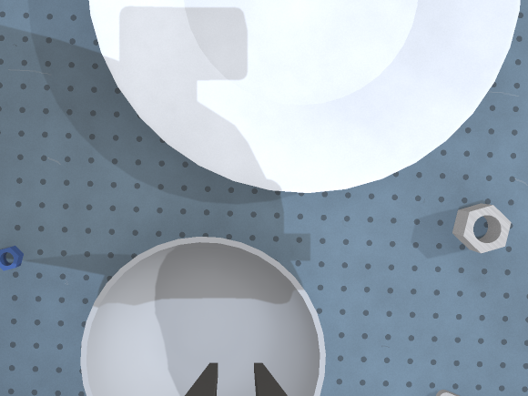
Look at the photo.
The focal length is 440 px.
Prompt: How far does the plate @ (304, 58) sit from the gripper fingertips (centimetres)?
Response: 18.1

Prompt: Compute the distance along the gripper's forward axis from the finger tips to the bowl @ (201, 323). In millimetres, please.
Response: 102

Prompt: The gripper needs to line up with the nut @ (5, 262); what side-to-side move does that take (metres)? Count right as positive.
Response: -0.141

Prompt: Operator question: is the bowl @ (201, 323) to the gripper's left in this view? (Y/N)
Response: Y.

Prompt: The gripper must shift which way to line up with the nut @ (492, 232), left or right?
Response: right

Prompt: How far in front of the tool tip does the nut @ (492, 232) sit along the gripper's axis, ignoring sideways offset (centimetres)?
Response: 10.0

